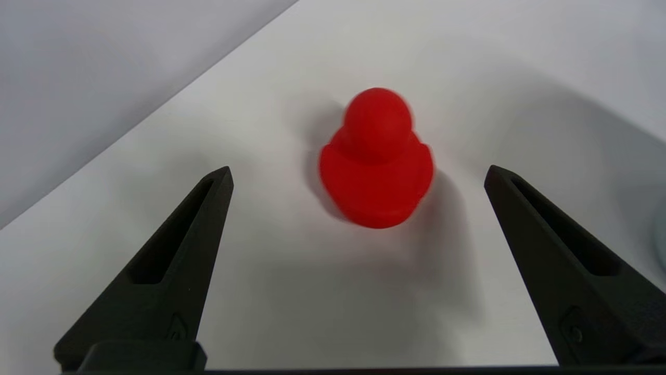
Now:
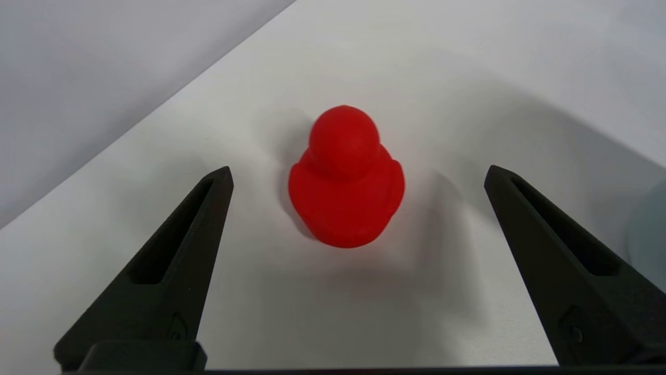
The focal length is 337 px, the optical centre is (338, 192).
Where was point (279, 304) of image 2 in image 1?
[309, 283]
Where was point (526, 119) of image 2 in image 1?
[551, 105]
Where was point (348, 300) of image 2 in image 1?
[377, 279]
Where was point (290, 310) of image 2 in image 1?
[319, 289]
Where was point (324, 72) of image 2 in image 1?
[349, 57]
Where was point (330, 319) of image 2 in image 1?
[359, 298]
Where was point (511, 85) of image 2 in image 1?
[536, 72]
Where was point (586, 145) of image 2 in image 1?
[611, 132]
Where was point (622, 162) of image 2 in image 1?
[648, 149]
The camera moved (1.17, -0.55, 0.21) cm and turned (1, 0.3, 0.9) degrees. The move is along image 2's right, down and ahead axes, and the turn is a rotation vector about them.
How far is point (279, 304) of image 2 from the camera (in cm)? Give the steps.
Match in image 1: (309, 283)
Lens distortion: small
With the camera's turn undone = (309, 283) rotated by (-1, -0.3, -0.9) degrees = (309, 290)
Shift in x = 309 - 279 = 30 px
Pixels from centre = 309 - 338 = -29 px
Depth = (focal length * move right - pixels from centre * move ahead) / shift = (337 * 1.17 - (-29) * 0.21) / 30 = (394.29 - (-6.09)) / 30 = 400.38 / 30 = 13.3 cm
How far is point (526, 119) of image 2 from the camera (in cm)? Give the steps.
Match in image 1: (551, 105)
Lens distortion: small
With the camera's turn undone = (551, 105) rotated by (-1, -0.3, -0.9) degrees = (546, 108)
Shift in x = 546 - 526 = 20 px
Pixels from centre = 546 - 338 = 208 px
Depth = (focal length * move right - pixels from centre * move ahead) / shift = (337 * 1.17 - 208 * 0.21) / 20 = (394.29 - 43.68) / 20 = 350.61 / 20 = 17.5 cm
